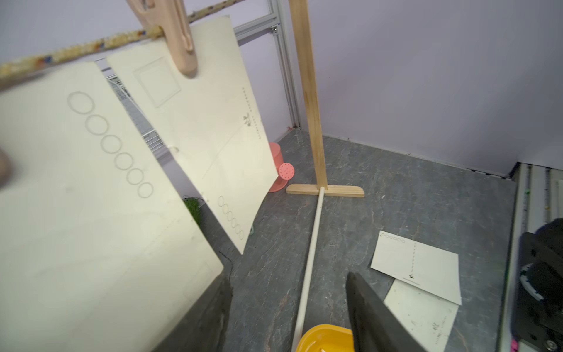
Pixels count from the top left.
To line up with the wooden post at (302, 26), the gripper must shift right.
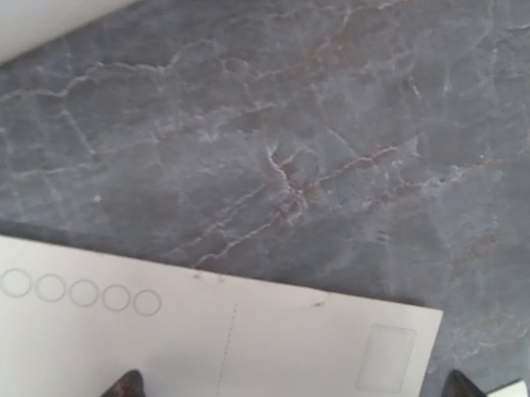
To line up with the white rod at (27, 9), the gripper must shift left.
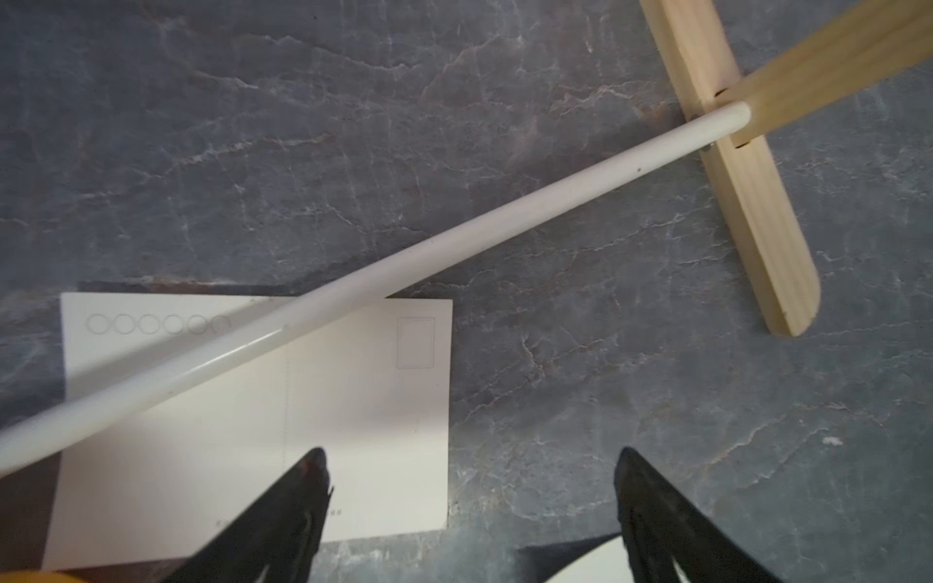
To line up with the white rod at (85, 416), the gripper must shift left.
